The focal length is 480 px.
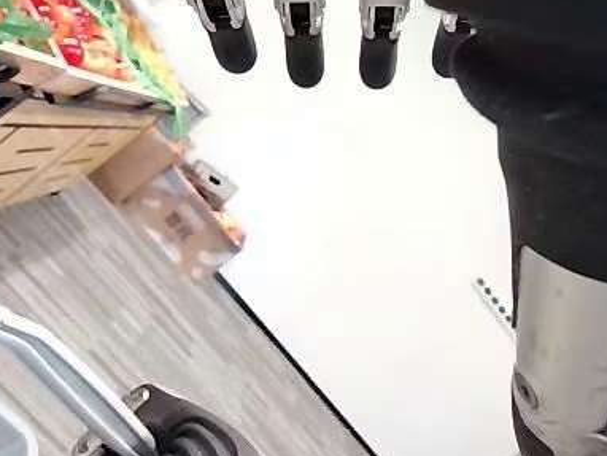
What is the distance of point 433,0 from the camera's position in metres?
0.071

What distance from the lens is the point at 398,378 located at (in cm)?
257.1

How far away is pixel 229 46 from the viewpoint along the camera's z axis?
0.166 m

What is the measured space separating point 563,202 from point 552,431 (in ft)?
0.260

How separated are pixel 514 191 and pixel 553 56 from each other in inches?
1.36

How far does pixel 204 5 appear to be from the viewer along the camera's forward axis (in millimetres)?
146

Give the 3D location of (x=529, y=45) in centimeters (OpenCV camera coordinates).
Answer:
(3.2, -2.6, 6.4)

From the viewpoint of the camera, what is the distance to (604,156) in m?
0.067

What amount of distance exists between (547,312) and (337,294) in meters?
2.373

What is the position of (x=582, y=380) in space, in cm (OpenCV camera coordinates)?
(6.5, 3.6, 10.9)

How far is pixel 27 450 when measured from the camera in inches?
16.12

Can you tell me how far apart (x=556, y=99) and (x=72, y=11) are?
1.086 metres

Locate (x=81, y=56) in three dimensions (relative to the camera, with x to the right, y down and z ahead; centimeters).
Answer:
(-40.8, -32.1, 93.0)

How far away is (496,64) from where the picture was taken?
71 mm

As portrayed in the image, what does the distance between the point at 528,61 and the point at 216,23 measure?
0.117 m

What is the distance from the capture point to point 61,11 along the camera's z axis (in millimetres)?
924

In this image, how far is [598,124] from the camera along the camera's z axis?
2.53 inches

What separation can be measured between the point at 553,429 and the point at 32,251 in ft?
5.432
